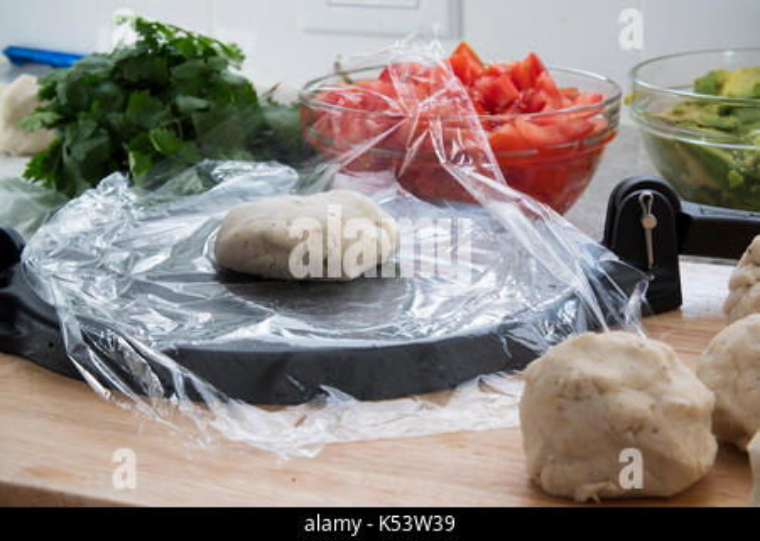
| the bowl of chopped tomato @ (466, 112) length | 14.4 cm. |
| true width of the raw dough @ (615, 418) | 5.3 cm. |
| range the bowl of chopped tomato @ (466, 112) to the raw dough @ (615, 418) | 24.0 cm. |
